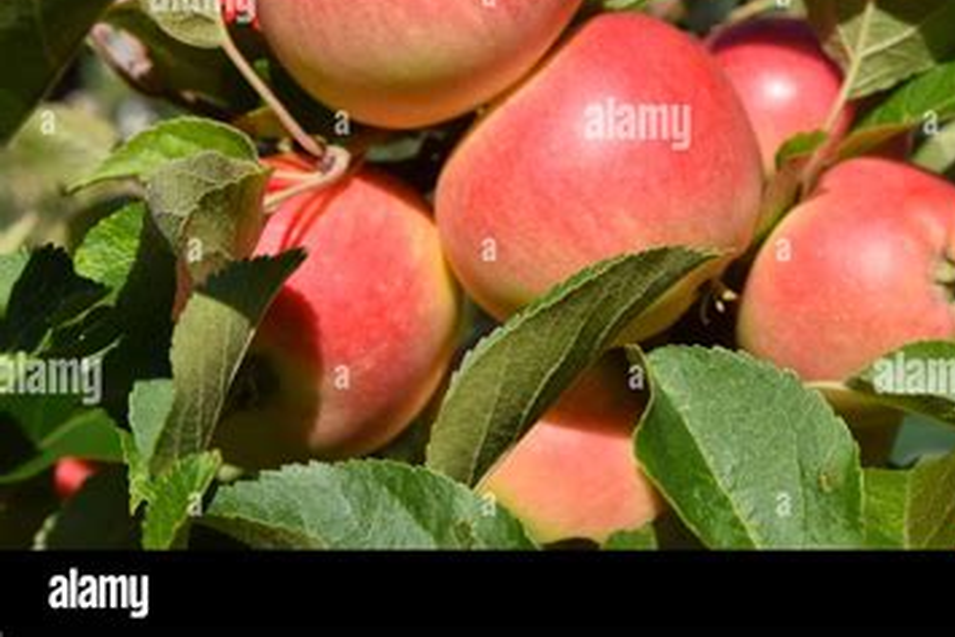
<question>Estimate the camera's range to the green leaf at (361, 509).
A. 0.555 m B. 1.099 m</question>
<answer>A</answer>
